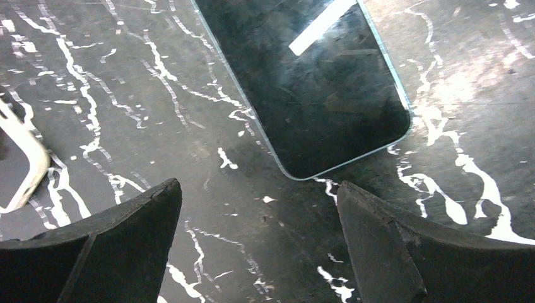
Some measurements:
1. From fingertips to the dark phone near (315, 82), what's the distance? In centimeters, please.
6.3 centimetres
